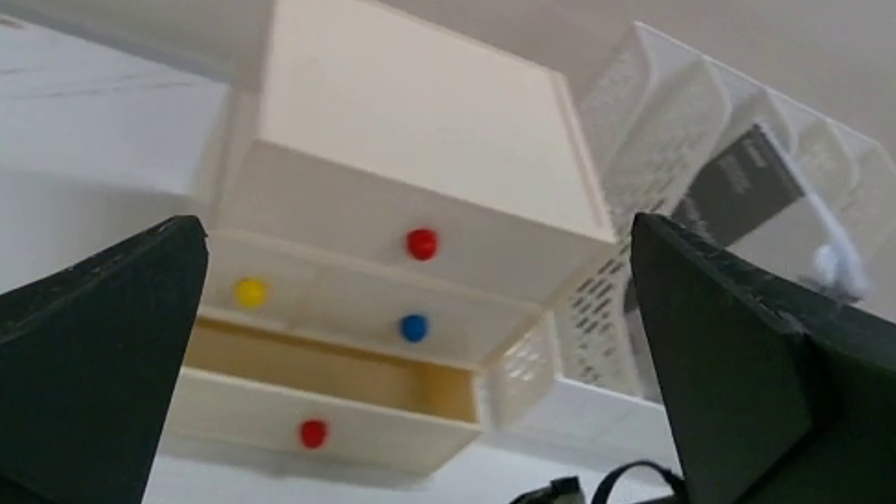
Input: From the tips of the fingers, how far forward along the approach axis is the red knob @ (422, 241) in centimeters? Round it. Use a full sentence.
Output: Projected onto the approach axis, the distance from the fingertips to the red knob @ (422, 241) comes to 14 centimetres.
